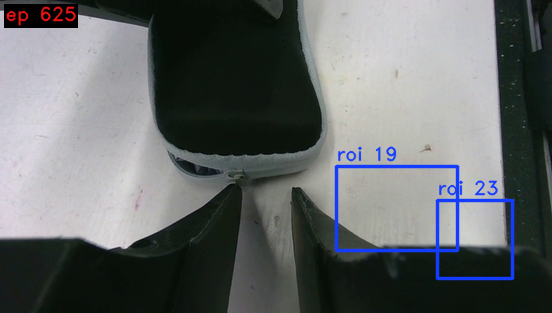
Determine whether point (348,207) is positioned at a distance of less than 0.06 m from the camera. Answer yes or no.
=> no
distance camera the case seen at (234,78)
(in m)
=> 0.119 m
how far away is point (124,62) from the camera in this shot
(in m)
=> 0.201 m
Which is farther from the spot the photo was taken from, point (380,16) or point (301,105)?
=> point (380,16)
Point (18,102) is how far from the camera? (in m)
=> 0.201 m
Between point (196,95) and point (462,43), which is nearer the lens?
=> point (196,95)
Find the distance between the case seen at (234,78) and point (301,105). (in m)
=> 0.031 m
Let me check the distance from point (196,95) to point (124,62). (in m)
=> 0.124 m
